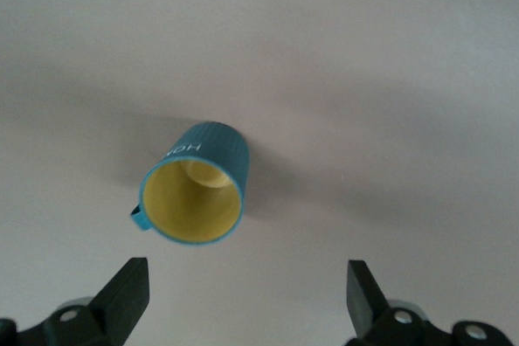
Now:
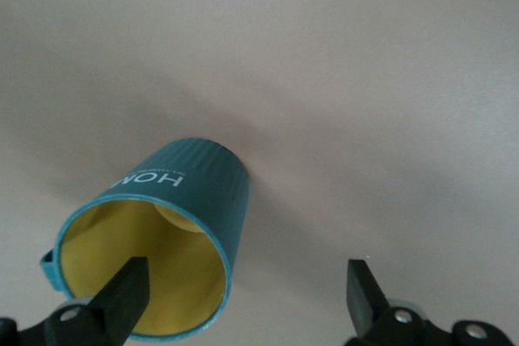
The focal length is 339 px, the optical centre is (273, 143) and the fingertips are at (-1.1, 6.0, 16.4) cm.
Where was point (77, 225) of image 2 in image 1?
[149, 185]
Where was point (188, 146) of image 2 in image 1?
[201, 127]
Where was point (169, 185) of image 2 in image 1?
[194, 150]
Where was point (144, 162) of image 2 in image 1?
[175, 143]
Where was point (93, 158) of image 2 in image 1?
[140, 152]
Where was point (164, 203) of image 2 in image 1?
[194, 158]
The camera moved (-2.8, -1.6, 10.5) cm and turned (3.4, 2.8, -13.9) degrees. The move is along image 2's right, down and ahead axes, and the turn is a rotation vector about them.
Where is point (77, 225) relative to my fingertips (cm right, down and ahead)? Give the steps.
Same point in image 1: (149, 185)
Lens distortion: small
With the camera's turn undone = (149, 185) rotated by (-3.4, -2.8, 13.9) degrees = (120, 172)
Parallax in y = 172 - 225 = -53 px
Pixels from centre = 172 - 143 = 29 px
Depth = (focal length * move down - pixels from centre * move ahead) / parallax = (339 * (-1.6) - 29 * 10.5) / (-53) = (-542.4 - 304.5) / (-53) = -846.9 / (-53) = 16.0 cm
Right of the camera ~ -9.4 cm
Down from the camera ~ 3.9 cm
Offset = (right, down, depth) - fingertips = (-9.4, 3.9, 16.0) - (-1.1, 6.0, 16.4) = (-8.3, -2.1, -0.4) cm
Is that point where the fingertips would close? no
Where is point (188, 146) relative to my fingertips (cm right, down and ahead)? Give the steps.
Same point in image 1: (201, 127)
Lens distortion: small
With the camera's turn undone = (201, 127) rotated by (-3.4, -2.8, 13.9) degrees = (187, 128)
Parallax in y = 128 - 146 = -18 px
Pixels from centre = 128 - 143 = -15 px
Depth = (focal length * move down - pixels from centre * move ahead) / parallax = (339 * (-1.6) - (-15) * 10.5) / (-18) = (-542.4 - (-157.5)) / (-18) = -384.9 / (-18) = 21.4 cm
Right of the camera = (x - centre x) * depth / focal length = (188 - 273) * 21.4 / 339 = -5.4 cm
Down from the camera = (y - centre y) * depth / focal length = (146 - 143) * 21.4 / 339 = 0.2 cm
Offset = (right, down, depth) - fingertips = (-5.4, 0.2, 21.4) - (-1.1, 6.0, 16.4) = (-4.3, -5.8, 5.0) cm
Is that point where the fingertips would close? no
